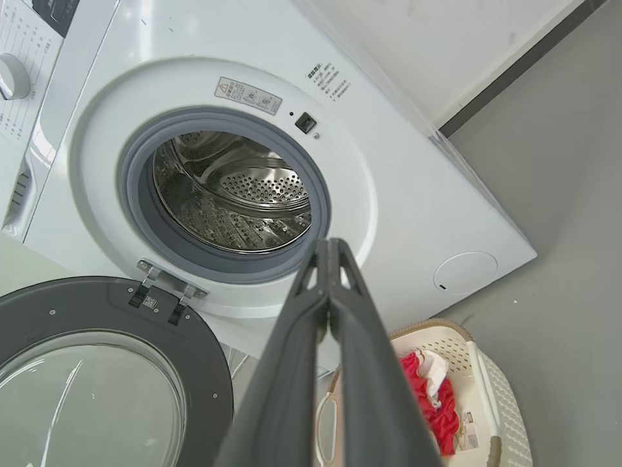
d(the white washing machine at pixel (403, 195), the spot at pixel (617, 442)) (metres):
0.416
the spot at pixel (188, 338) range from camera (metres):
0.600
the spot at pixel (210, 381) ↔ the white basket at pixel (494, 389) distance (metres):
0.470
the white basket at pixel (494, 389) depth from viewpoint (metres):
0.393
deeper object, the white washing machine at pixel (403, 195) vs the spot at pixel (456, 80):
spot at pixel (456, 80)
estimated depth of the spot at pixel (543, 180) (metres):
0.652
